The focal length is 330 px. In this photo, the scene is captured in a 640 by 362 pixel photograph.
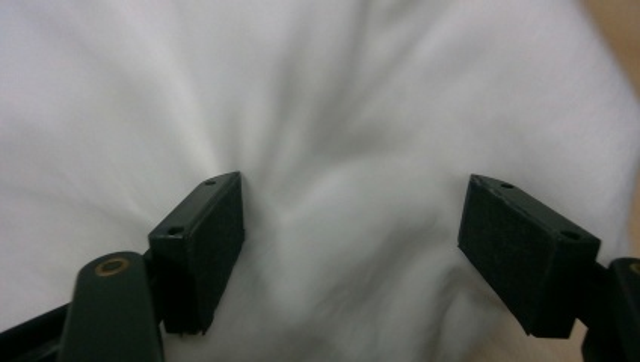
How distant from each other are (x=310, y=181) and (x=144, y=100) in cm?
9.5

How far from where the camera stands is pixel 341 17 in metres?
0.162

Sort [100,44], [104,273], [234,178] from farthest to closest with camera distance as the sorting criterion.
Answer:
[100,44], [234,178], [104,273]

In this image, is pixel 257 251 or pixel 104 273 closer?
pixel 104 273

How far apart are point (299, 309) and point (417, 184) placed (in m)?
0.074

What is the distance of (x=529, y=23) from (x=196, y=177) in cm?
17.4

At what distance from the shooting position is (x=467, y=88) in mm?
162

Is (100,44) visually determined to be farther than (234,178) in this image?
Yes

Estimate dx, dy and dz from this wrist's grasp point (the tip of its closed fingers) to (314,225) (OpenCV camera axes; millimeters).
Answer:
(-11, 13, 28)

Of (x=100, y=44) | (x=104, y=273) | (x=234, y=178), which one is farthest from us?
(x=100, y=44)

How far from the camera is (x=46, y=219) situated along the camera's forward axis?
0.145 m

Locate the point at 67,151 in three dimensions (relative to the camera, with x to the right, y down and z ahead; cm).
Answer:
(-12.2, -1.4, 15.7)

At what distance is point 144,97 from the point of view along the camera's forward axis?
16.6 cm

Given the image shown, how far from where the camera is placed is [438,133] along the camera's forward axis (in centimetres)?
15.7

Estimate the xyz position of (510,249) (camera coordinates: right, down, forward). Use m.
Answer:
(0.051, 0.019, 0.088)

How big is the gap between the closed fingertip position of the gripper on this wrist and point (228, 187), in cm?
4.0

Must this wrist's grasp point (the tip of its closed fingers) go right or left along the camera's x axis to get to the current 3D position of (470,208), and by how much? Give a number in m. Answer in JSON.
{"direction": "right", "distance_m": 0.049}

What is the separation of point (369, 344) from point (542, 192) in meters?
0.095

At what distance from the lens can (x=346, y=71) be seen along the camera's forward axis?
16.2 cm

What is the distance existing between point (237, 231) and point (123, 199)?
0.066 meters

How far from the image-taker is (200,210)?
0.086 metres

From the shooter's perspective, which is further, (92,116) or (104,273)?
(92,116)

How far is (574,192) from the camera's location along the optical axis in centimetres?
13.6

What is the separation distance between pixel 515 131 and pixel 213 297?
0.471 ft

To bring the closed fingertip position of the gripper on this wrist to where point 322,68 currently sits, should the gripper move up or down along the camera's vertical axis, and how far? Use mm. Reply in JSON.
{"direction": "up", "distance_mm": 62}

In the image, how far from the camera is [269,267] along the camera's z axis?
0.430ft

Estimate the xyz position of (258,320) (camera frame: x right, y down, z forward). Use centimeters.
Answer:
(-2.1, 4.9, 11.4)
